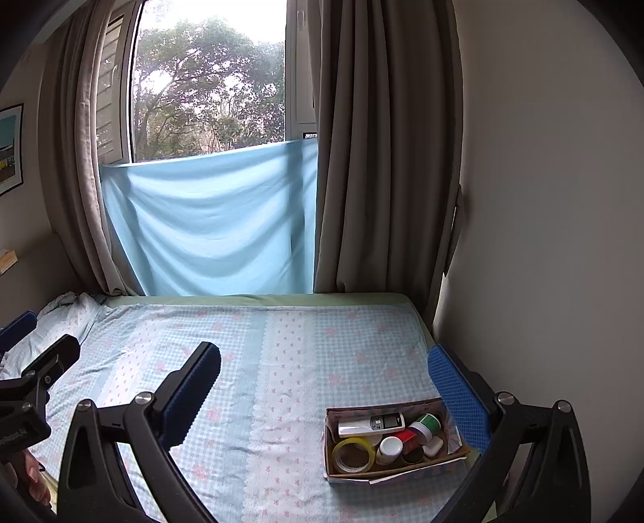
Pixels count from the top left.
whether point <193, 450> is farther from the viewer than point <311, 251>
No
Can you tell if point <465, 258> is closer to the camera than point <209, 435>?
No
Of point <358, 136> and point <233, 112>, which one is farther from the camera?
point <233, 112>
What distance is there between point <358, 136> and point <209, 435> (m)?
1.016
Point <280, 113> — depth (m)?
0.902
